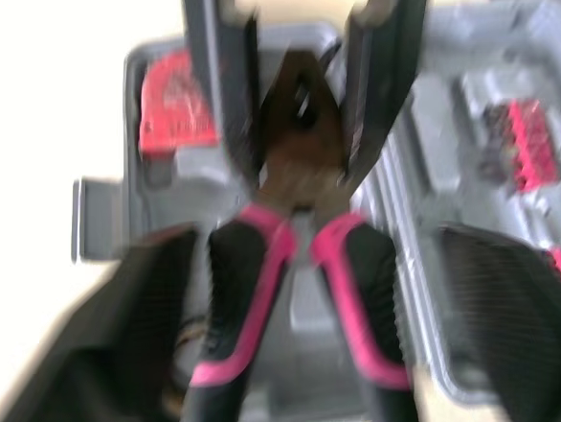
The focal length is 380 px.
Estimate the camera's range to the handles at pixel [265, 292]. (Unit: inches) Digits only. 3.3
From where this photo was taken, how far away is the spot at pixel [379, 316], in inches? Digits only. 3.2
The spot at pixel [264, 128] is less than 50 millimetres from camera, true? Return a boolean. false
